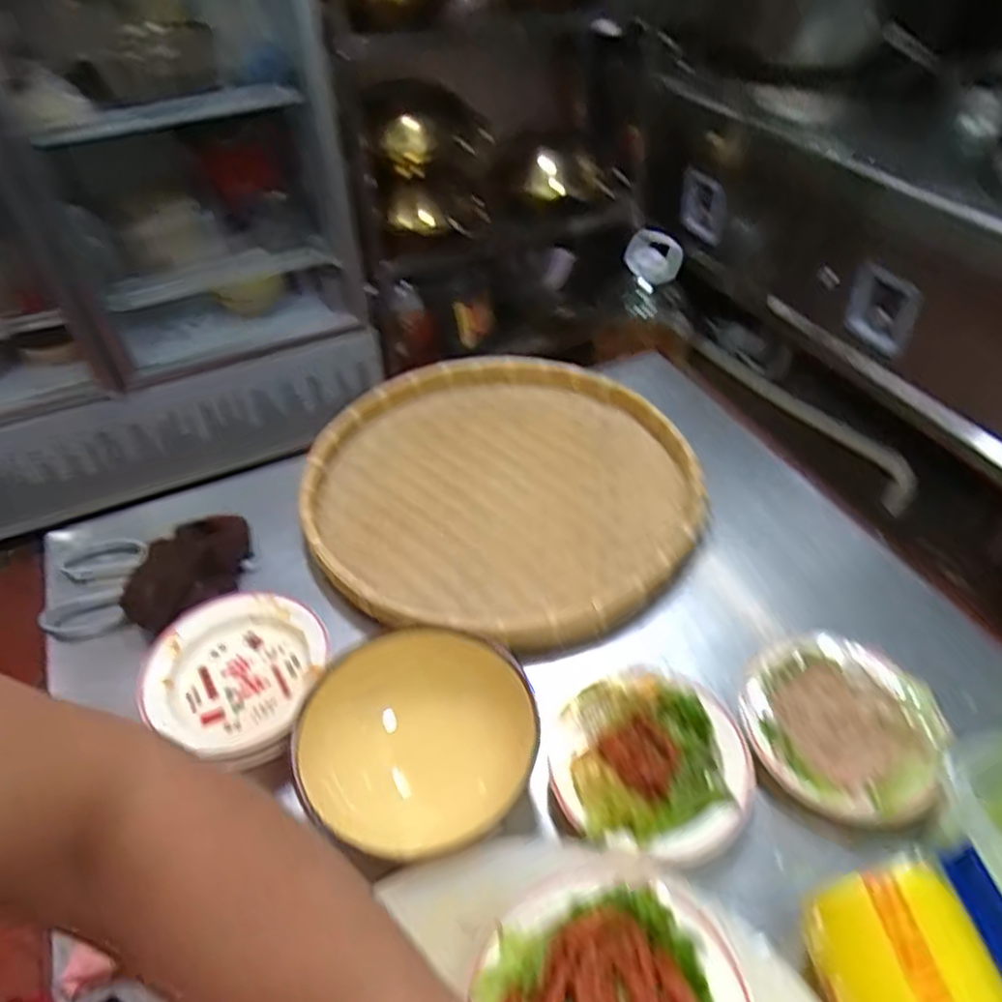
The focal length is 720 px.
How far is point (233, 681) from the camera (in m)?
0.62
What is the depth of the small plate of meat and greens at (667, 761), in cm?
57.5
